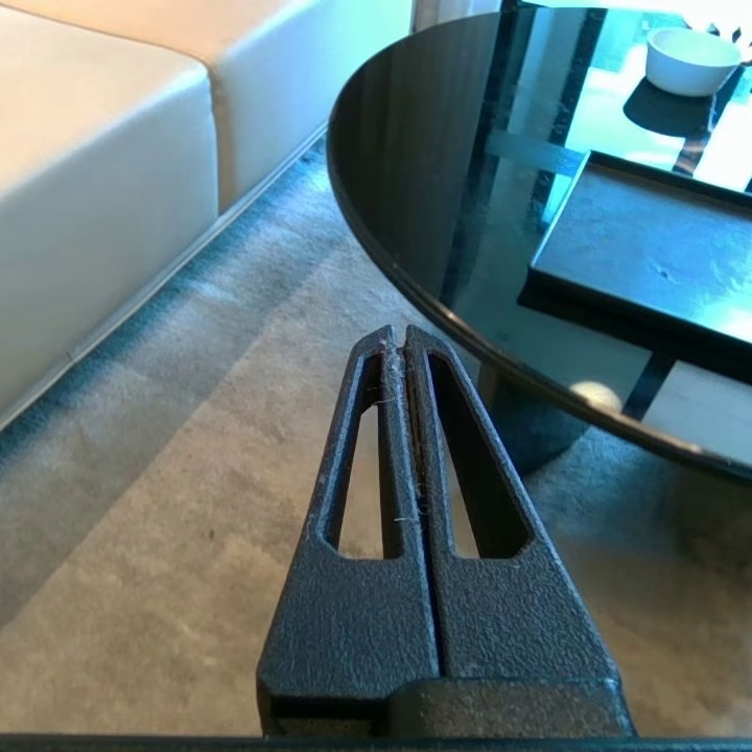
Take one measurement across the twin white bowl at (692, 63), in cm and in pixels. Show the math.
Physical size ≈ 10.6 cm
Opposite edges: (647, 57), (733, 69)
Size in pixels = √((733 − 647)² + (69 − 57)²) = 87 px
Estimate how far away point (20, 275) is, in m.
0.78
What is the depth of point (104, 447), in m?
1.01
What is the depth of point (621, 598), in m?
0.89
